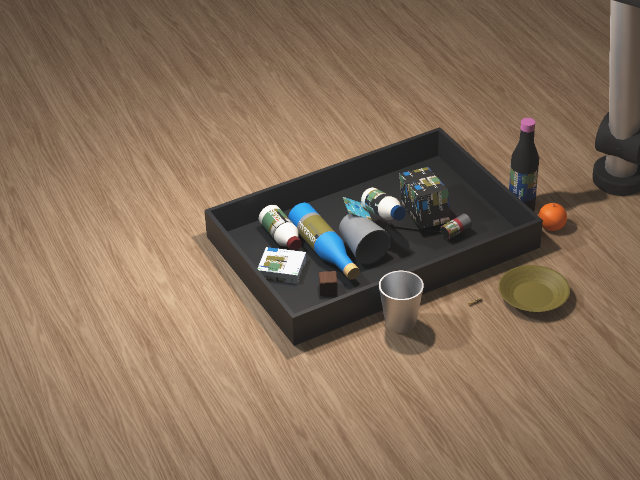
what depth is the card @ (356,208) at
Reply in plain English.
The card @ (356,208) is at a depth of 3.11 m.
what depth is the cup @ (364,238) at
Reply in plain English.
The cup @ (364,238) is at a depth of 3.12 m.
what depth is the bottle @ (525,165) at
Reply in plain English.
The bottle @ (525,165) is at a depth of 3.11 m.
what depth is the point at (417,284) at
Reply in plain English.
The point at (417,284) is at a depth of 2.90 m.
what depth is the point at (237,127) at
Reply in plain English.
The point at (237,127) is at a depth of 3.49 m.
